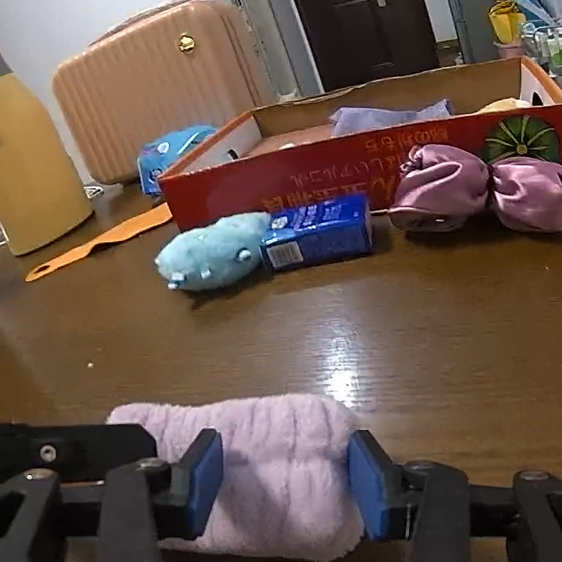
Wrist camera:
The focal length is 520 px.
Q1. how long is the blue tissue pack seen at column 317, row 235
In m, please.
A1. approx. 0.074 m

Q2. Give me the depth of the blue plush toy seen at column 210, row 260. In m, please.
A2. approx. 0.340 m

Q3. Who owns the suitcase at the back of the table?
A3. Can't tell from the photo.

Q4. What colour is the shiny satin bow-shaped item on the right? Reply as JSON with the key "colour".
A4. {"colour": "pink"}

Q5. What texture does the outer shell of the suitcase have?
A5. The suitcase's shell is ribbed with parallel grooves.

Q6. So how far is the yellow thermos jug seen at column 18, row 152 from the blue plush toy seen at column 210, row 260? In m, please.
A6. approx. 0.429 m

